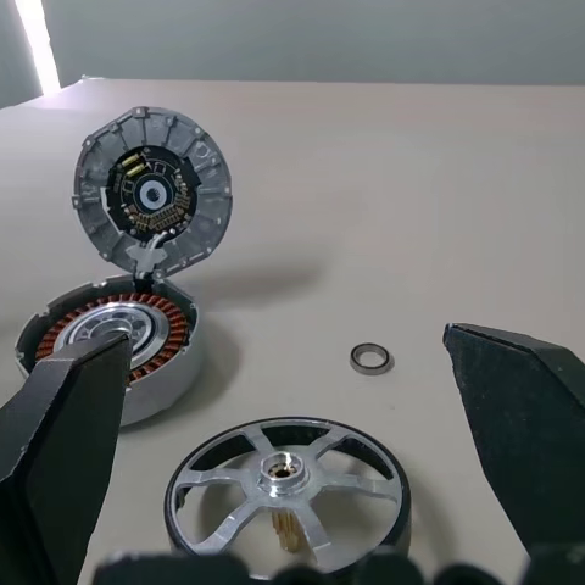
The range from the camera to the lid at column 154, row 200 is 26 centimetres.
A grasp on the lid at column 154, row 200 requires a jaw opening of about 9 centimetres.
